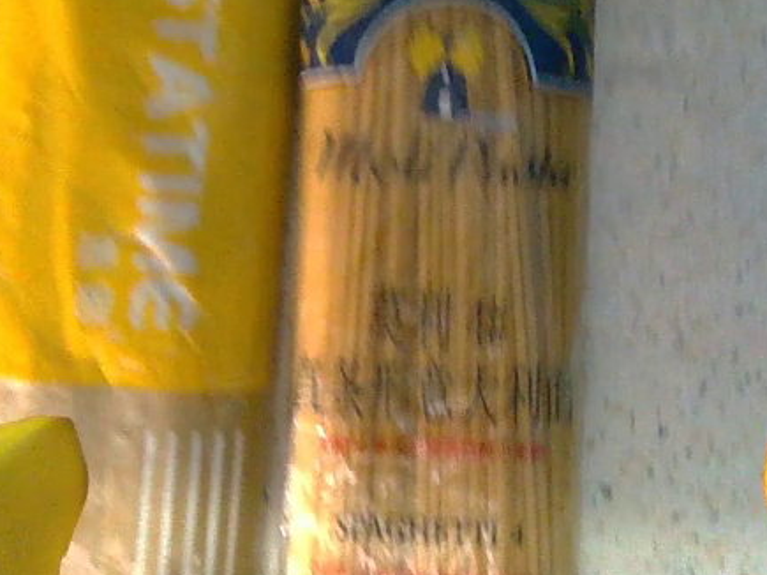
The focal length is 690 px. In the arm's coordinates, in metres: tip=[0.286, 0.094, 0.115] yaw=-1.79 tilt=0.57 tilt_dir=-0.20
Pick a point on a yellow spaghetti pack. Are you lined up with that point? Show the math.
Yellow spaghetti pack: at (126, 233)
Where the gripper would land: (427, 373)
Error right in the image ≈ -0.076 m
Error up in the image ≈ 0.035 m
Image right, in the arm's axes = (cos(yaw), sin(yaw)) = (cos(-1.79), sin(-1.79)) = (-0.217, -0.976)
Image up, in the arm's axes = (-sin(yaw), cos(yaw)) = (0.976, -0.217)
Move = error right × image right + error up × image up = -0.076 × (-0.217, -0.976) + 0.035 × (0.976, -0.217) = (0.051, 0.067) m
Goal = tip + move = (0.286, 0.094) + (0.051, 0.067) = (0.337, 0.161) m
Distance to move = √(0.051² + 0.067²) = 0.084 m
Lined up (within 0.02 m)? 0.084 ≥ 0.02, so no
